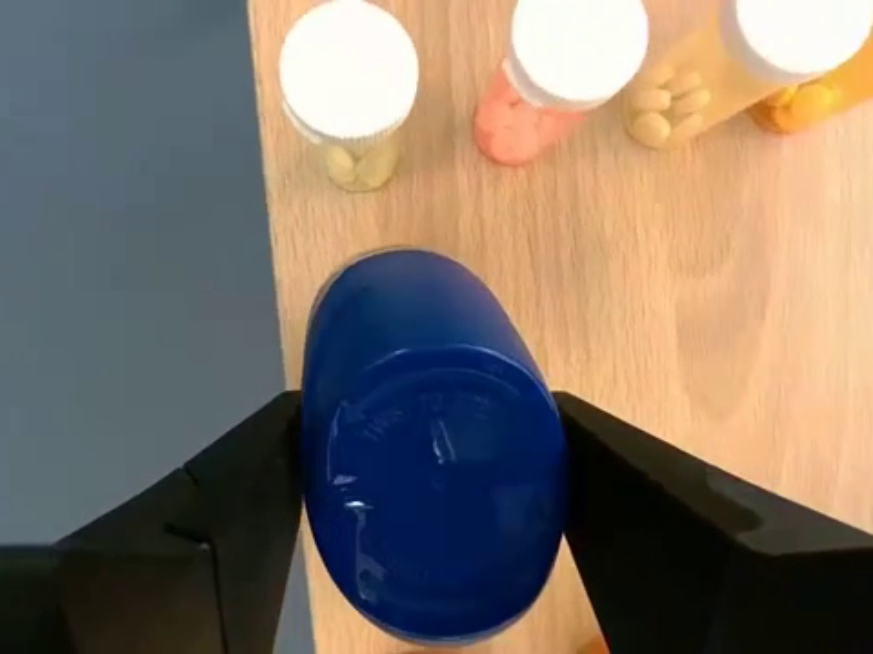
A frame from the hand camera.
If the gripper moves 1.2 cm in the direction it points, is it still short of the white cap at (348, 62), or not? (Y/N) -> Y
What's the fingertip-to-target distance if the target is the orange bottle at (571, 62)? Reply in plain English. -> Close to 7.3 cm.
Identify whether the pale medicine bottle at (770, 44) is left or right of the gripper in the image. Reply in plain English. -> Right for the pale medicine bottle at (770, 44).
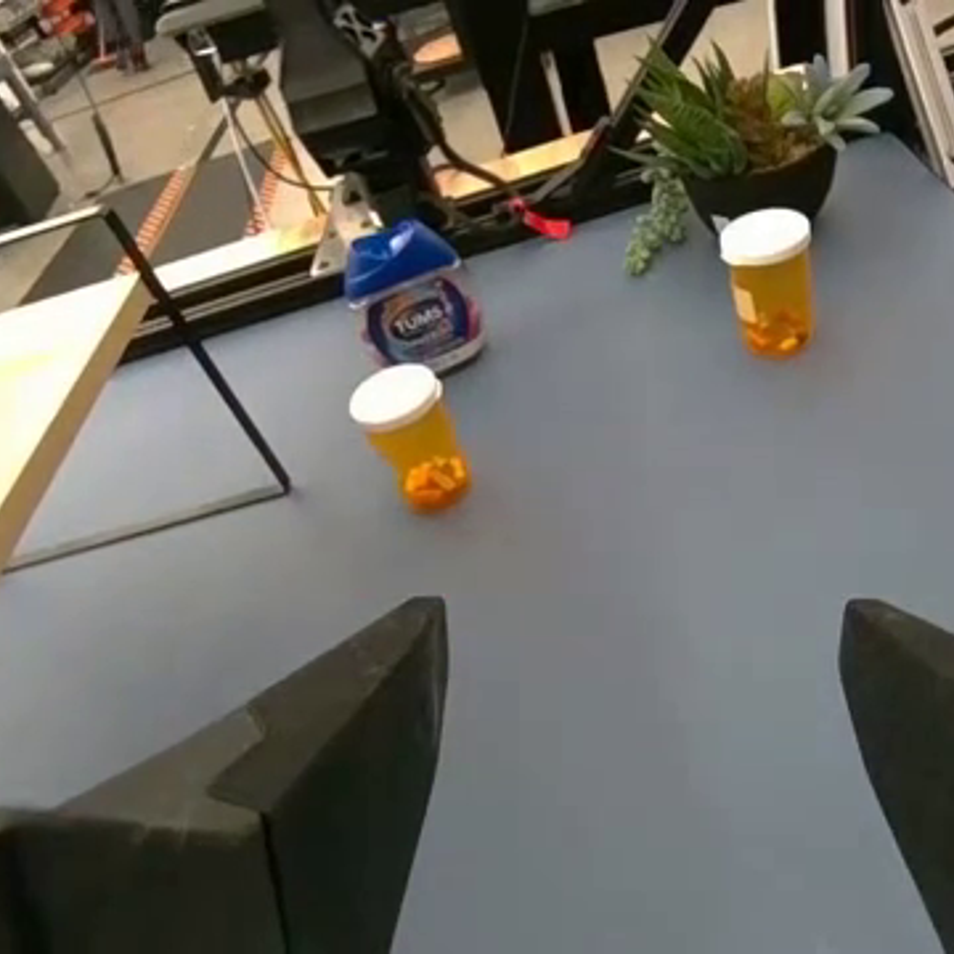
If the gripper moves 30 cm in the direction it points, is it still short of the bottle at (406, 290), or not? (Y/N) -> Y
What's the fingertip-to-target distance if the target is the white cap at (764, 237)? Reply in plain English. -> Close to 37.0 cm.
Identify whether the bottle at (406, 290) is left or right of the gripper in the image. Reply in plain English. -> Left for the bottle at (406, 290).
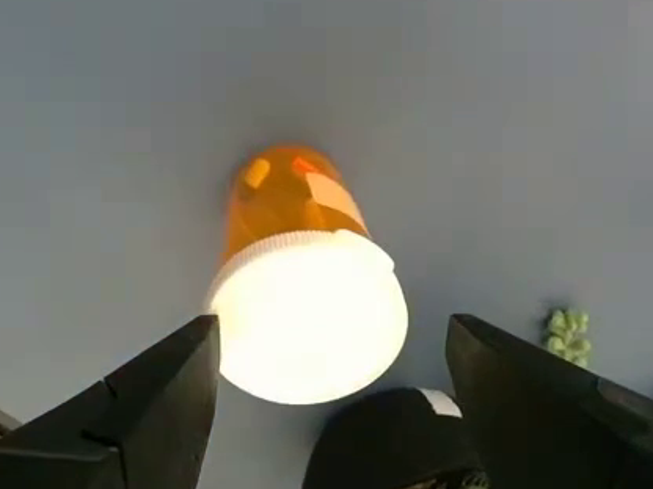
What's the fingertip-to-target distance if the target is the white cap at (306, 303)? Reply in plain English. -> Close to 1.3 cm.
